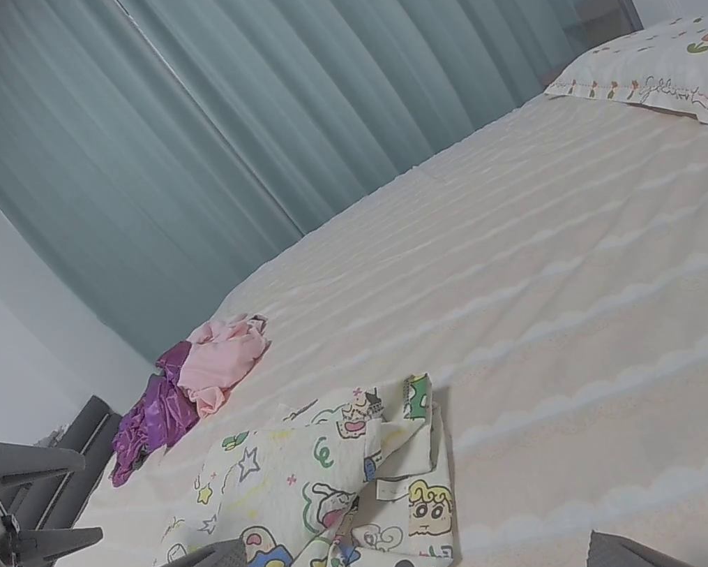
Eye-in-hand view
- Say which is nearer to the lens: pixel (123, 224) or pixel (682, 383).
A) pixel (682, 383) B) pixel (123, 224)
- A) pixel (682, 383)
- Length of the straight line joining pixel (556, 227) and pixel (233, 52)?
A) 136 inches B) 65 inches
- B) 65 inches
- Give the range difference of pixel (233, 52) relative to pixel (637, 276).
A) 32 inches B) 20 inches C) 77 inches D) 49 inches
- D) 49 inches
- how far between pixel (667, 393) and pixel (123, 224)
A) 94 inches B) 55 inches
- A) 94 inches
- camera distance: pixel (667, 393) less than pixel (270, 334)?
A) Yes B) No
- A) Yes
